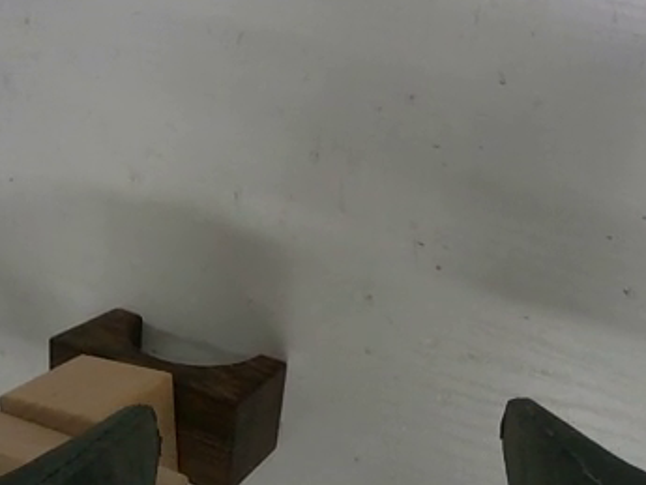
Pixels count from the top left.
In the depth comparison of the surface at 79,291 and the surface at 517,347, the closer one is the surface at 517,347.
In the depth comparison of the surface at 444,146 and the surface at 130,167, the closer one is the surface at 444,146.
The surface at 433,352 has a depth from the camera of 7.5 inches.
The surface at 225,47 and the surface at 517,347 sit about 4.2 inches from each other.
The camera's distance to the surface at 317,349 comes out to 8.0 inches.
